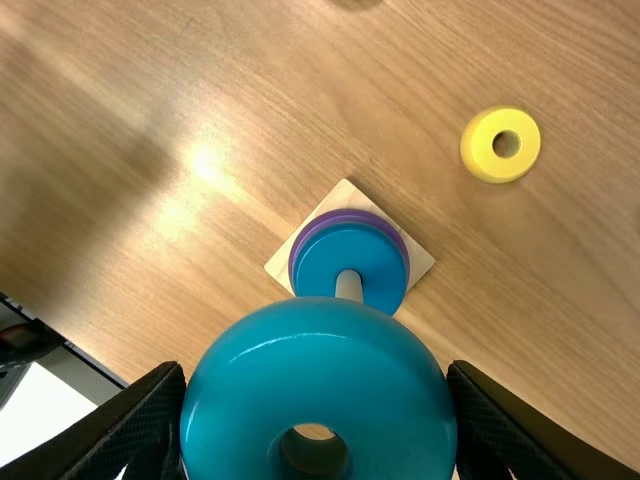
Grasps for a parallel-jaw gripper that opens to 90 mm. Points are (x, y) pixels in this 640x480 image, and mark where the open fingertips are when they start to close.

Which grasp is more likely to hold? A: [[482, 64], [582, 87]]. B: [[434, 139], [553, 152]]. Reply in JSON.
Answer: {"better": "B", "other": "misses"}

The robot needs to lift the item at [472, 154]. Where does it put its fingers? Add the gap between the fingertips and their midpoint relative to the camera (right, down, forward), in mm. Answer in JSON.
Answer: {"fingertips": [[489, 92], [496, 197]], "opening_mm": 69, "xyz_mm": [120, -64, 257]}

